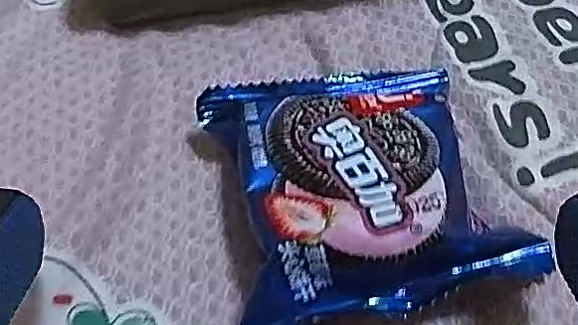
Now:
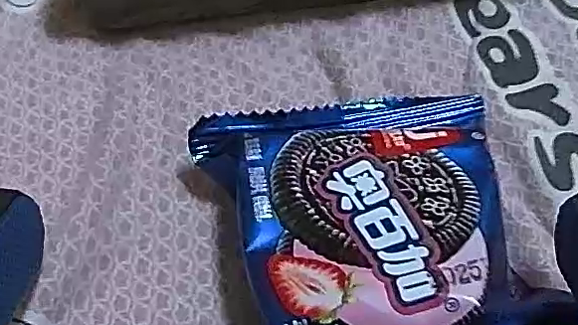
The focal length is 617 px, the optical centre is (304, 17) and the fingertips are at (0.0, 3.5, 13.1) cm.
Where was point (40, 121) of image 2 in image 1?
[66, 99]
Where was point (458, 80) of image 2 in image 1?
[426, 57]
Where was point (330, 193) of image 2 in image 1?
[315, 144]
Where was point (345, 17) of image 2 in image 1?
[329, 8]
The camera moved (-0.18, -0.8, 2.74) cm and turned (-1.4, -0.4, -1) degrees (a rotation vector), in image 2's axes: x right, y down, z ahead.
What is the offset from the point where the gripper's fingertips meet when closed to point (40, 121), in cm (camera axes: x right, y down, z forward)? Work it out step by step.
In image 1: (66, 99)
Lens distortion: large, but it has little effect on this depth
Without the rotation = (66, 99) rotated by (1.4, 0.4, 1) degrees = (70, 79)
Shift in y = 79 − 121 = -42 px
Pixels from centre = 79 − 17 = 62 px
Depth = (focal length × move down − pixels from centre × move ahead) ÷ shift = (617 × (-0.8) − 62 × 2.74) ÷ (-42) = (-493.6 − 169.88) ÷ (-42) = -663.48 ÷ (-42) = 15.8 cm
Right of the camera ≈ -7.3 cm
Down from the camera ≈ 2.9 cm
Offset = (right, down, depth) − fingertips = (-7.3, 2.9, 15.8) − (0.0, 3.5, 13.1) = (-7.3, -0.6, 2.7) cm
Between the fingers? no
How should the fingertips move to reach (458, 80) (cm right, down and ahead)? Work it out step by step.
In image 1: (426, 57)
Lens distortion: small
Without the rotation = (426, 57) rotated by (1.4, 0.4, 1) degrees = (430, 44)
Shift in y = 44 − 80 = -36 px
Pixels from centre = 44 − 17 = 27 px
Depth = (focal length × move down − pixels from centre × move ahead) ÷ shift = (617 × (-0.8) − 27 × 2.74) ÷ (-36) = (-493.6 − 73.98) ÷ (-36) = -567.58 ÷ (-36) = 15.8 cm
Right of the camera = (x − centre x) × depth ÷ focal length = (458 − 304) × 15.8 ÷ 617 = 3.9 cm
Down from the camera = (y − centre y) × depth ÷ focal length = (80 − 17) × 15.8 ÷ 617 = 1.6 cm
Offset = (right, down, depth) − fingertips = (3.9, 1.6, 15.8) − (0.0, 3.5, 13.1) = (3.9, -1.9, 2.7) cm
Between the fingers? no
